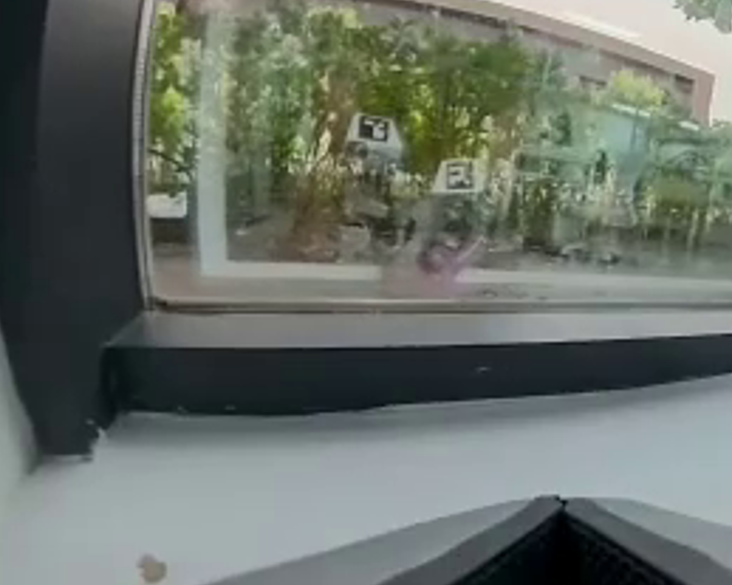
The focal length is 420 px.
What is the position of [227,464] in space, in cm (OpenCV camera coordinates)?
(-9.0, 10.4, 27.4)

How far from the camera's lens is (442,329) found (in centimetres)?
33.7

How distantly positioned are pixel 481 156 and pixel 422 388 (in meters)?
0.20

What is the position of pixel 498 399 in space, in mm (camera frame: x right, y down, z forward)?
(101, 87, 324)

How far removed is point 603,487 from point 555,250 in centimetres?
23.3

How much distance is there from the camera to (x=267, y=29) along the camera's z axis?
33.3 centimetres

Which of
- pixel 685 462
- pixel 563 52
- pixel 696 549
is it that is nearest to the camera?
pixel 696 549

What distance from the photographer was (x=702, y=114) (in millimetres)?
335

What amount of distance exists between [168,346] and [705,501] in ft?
1.22

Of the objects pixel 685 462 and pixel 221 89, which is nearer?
pixel 685 462

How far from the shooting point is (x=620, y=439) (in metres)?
0.27

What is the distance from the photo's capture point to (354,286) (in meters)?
0.39

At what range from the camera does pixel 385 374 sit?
31.3 cm

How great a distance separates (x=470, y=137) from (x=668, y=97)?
0.22m

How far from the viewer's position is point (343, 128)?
13.98 inches

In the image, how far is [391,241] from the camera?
381 millimetres

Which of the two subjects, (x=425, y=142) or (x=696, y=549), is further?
(x=425, y=142)

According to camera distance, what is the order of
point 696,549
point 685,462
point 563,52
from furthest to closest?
point 563,52, point 685,462, point 696,549

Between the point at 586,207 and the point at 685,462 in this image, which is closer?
the point at 685,462

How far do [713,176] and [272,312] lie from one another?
0.47m

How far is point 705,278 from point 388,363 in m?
0.39

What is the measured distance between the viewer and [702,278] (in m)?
0.39

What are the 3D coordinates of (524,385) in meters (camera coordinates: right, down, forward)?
(0.121, 0.076, 0.319)
